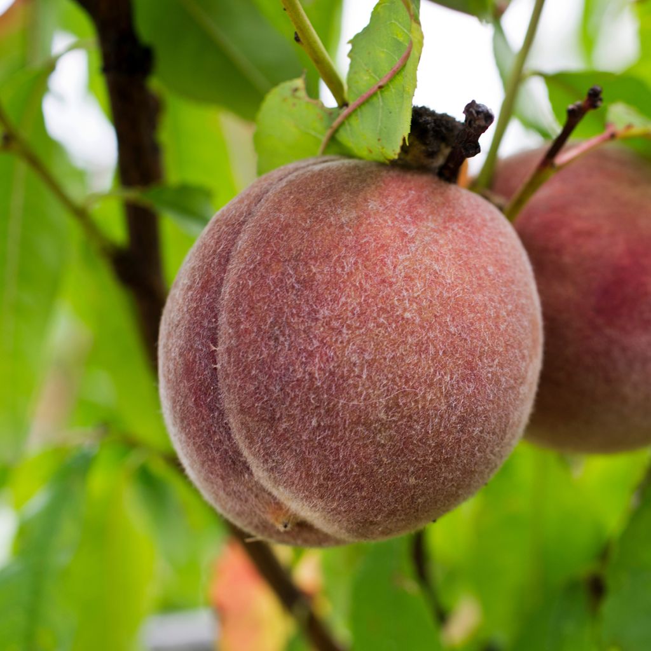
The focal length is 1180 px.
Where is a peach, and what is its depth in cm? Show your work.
Location: (349, 353)
Endpoints: (213, 504), (482, 199)
Apparent span = sqrt((482 - 213)^2 + (504 - 199)^2) = 407 px
Physical span: about 6.7 cm
Depth = focal length * physical span / apparent span = 1180 * 6.7 / 407 = 19.4 cm
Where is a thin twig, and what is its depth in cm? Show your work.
Location: (554, 151)
Endpoints: (507, 217), (600, 88)
Apparent span = sqrt((600 - 507)^2 + (217 - 88)^2) = 159 px
Physical span: about 3.0 cm
Depth = focal length * physical span / apparent span = 1180 * 3.0 / 159 = 22.3 cm
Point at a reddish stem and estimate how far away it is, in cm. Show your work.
Location: (365, 98)
Endpoints: (318, 154), (412, 42)
Apparent span = sqrt((412 - 318)^2 + (154 - 42)^2) = 146 px
Physical span: about 2.5 cm
Depth = focal length * physical span / apparent span = 1180 * 2.5 / 146 = 20.2 cm
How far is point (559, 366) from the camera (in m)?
0.248
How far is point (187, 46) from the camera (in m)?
0.284
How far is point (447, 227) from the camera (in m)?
0.202
